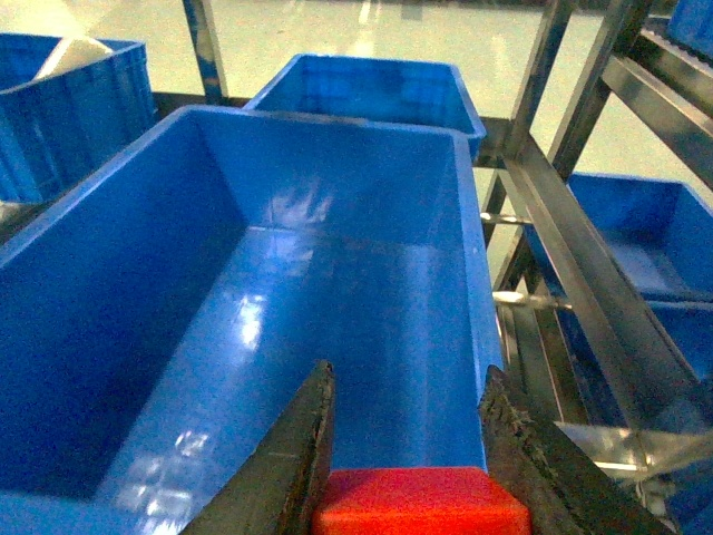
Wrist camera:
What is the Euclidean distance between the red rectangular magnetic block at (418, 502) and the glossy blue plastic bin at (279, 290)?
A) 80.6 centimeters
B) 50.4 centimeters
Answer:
B) 50.4 centimeters
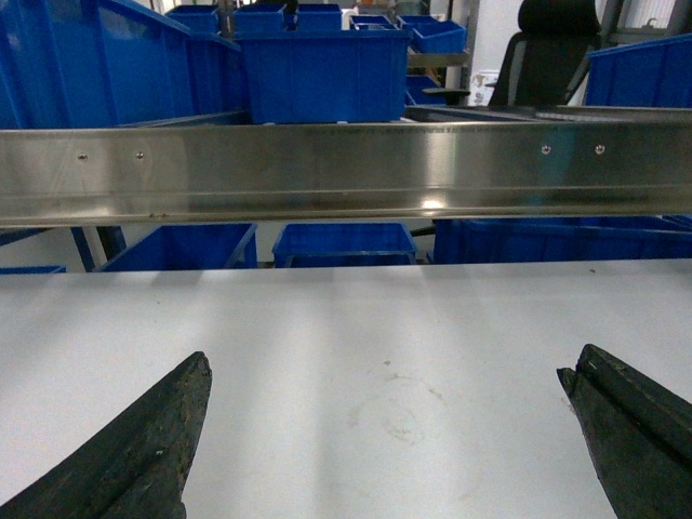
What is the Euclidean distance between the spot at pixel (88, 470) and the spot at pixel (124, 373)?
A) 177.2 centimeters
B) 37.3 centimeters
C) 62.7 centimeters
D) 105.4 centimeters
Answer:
B) 37.3 centimeters
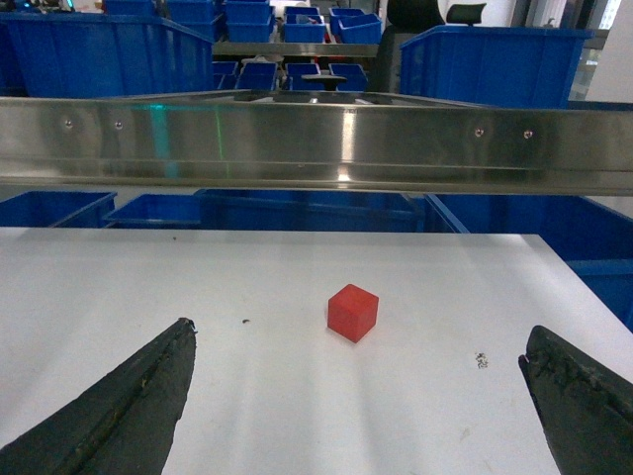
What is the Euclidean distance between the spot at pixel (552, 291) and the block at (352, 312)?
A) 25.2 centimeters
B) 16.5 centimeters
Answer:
A) 25.2 centimeters
